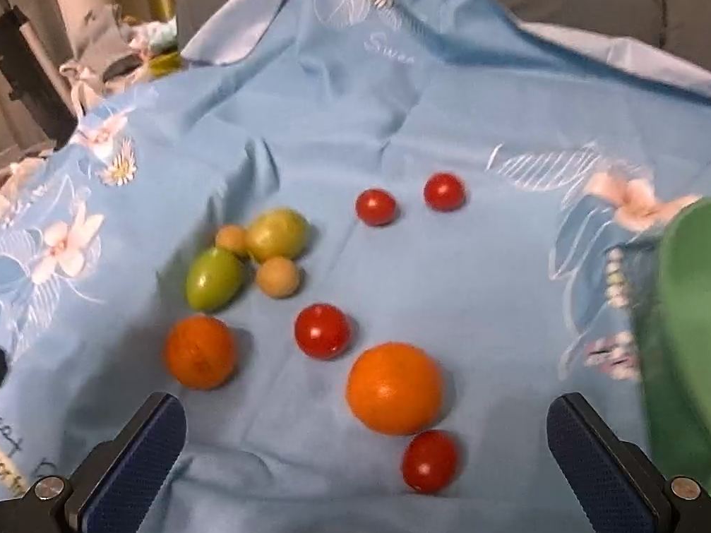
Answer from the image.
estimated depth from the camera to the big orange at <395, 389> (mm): 187
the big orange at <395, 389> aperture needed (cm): 4.3
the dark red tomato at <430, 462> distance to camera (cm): 17.6
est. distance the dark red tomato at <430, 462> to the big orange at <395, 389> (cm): 3.7
